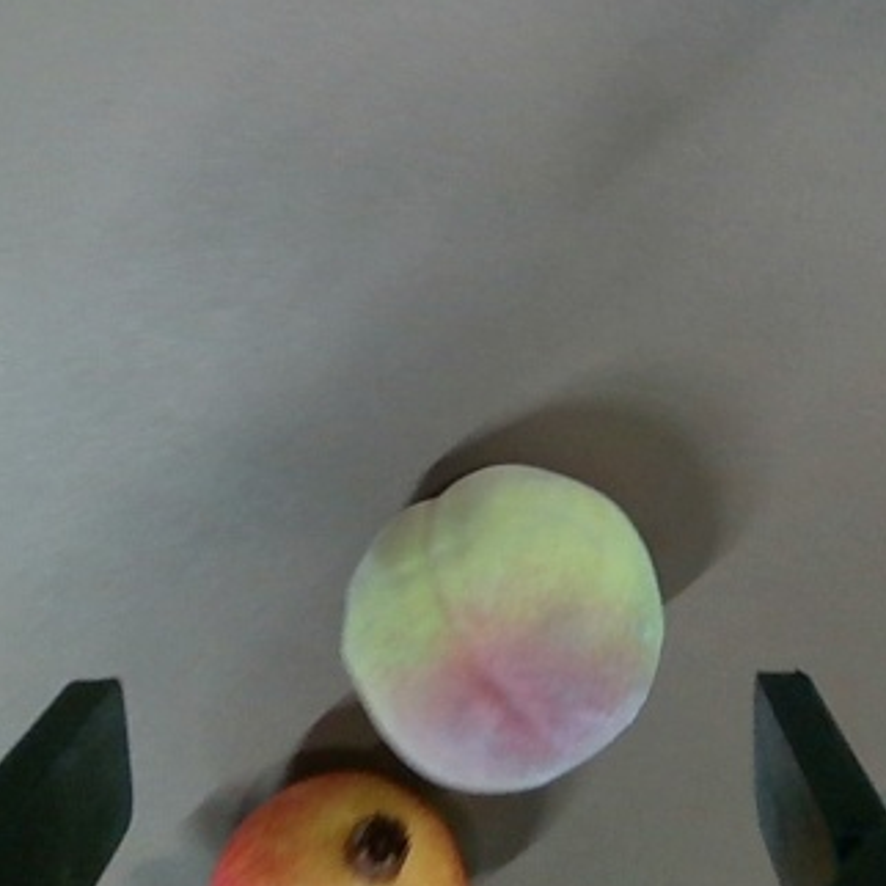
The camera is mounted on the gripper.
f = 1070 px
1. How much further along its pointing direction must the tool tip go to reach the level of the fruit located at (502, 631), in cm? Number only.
7.0
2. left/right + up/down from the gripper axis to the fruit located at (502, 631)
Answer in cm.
right: 0.9 / down: 2.0
